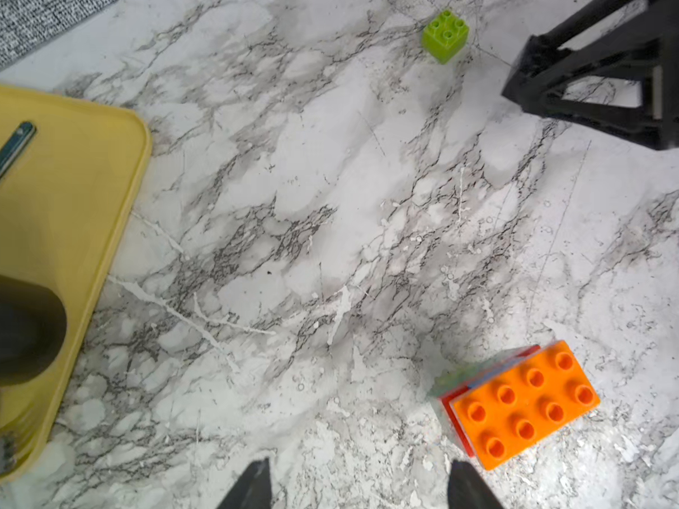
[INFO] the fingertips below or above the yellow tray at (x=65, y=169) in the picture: below
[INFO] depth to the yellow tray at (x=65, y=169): 13.0 inches
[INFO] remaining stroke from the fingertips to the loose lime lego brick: 12.9 inches
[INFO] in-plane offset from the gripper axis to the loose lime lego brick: right 3.3 inches, up 4.3 inches
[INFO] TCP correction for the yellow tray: left 10.0 inches, up 0.4 inches
